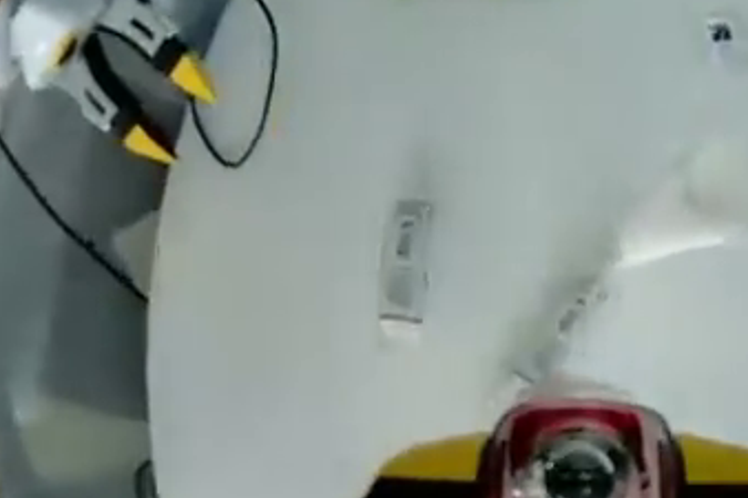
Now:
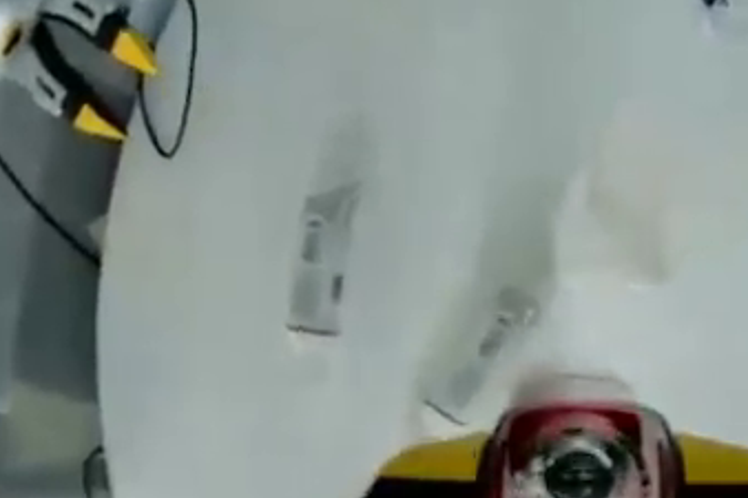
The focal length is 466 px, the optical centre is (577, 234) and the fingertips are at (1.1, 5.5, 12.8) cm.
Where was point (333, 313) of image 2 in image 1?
[422, 306]
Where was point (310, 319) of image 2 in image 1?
[407, 310]
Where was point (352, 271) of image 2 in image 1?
[435, 270]
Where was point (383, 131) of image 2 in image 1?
[454, 150]
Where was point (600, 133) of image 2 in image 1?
[637, 151]
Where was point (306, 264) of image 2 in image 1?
[400, 261]
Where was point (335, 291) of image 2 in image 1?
[424, 287]
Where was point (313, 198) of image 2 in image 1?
[402, 202]
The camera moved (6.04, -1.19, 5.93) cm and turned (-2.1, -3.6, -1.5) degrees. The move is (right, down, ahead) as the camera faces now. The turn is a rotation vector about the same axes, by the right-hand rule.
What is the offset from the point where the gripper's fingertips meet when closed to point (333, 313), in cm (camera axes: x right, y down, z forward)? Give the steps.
Same point in image 1: (422, 306)
Lens distortion: too large to triangulate
Estimated depth: about 25.2 cm
Right of the camera: about -14.9 cm
Down from the camera: about 4.8 cm
Offset = (right, down, depth) - fingertips = (-14.9, 4.8, 25.2) - (1.1, 5.5, 12.8) = (-16.0, -0.7, 12.4) cm
Between the fingers? no
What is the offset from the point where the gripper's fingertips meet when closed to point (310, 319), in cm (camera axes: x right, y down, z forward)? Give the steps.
Same point in image 1: (407, 310)
Lens distortion: too large to triangulate
Estimated depth: about 23.6 cm
Right of the camera: about -15.6 cm
Down from the camera: about 5.0 cm
Offset = (right, down, depth) - fingertips = (-15.6, 5.0, 23.6) - (1.1, 5.5, 12.8) = (-16.7, -0.5, 10.8) cm
Between the fingers? no
